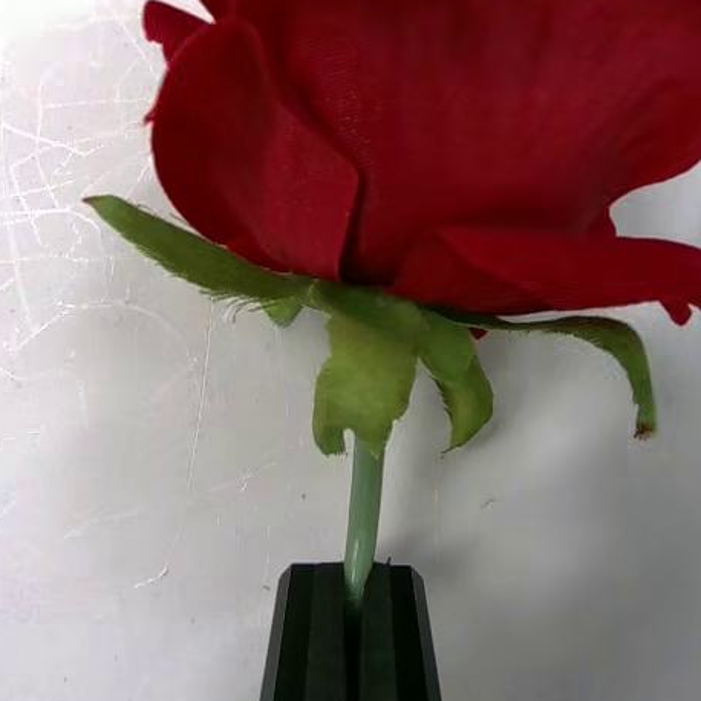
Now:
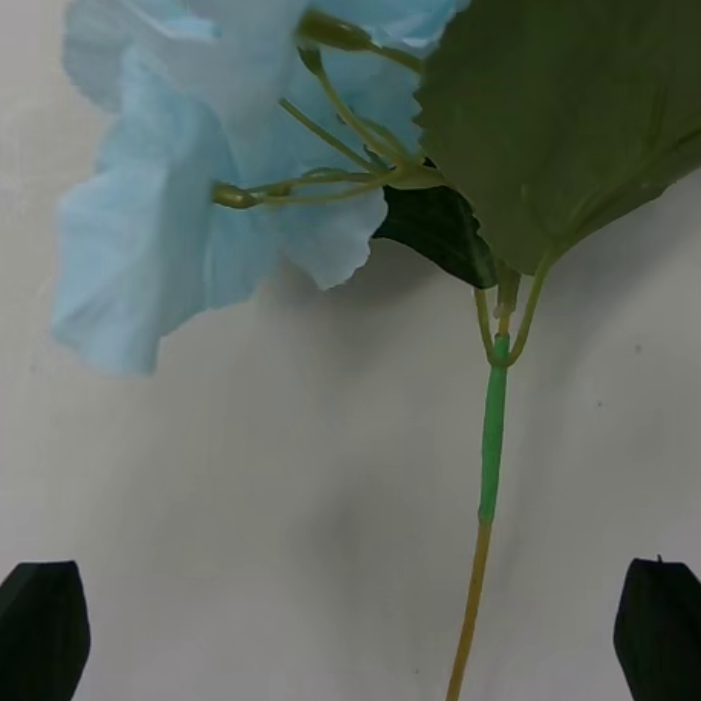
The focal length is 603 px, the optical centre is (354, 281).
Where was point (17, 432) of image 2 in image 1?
[419, 505]
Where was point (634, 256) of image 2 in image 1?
out of view
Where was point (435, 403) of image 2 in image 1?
out of view
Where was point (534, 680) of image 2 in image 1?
out of view
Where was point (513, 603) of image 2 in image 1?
out of view
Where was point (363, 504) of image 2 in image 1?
out of view
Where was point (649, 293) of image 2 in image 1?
out of view
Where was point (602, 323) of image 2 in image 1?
out of view
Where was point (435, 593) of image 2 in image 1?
out of view
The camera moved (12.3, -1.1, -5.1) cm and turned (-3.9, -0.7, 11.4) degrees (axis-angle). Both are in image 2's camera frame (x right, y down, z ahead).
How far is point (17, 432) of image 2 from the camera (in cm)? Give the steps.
Match in image 1: (419, 505)
Lens distortion: small
With the camera's turn undone = (419, 505) rotated by (3.9, 0.7, -11.4) degrees = (463, 443)
Shift in x = 463 - 17 = 446 px
Pixels from centre = 463 - 354 = 109 px
Depth = (focal length · move right - pixels from centre · move ahead) / shift = (603 · 12.3 - 109 · (-5.1)) / 446 = (7416.9 - (-555.9)) / 446 = 7972.8 / 446 = 17.9 cm
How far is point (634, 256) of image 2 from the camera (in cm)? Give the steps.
Match in image 1: out of view, so can't triangulate
Estimated depth ≈ 18.1 cm
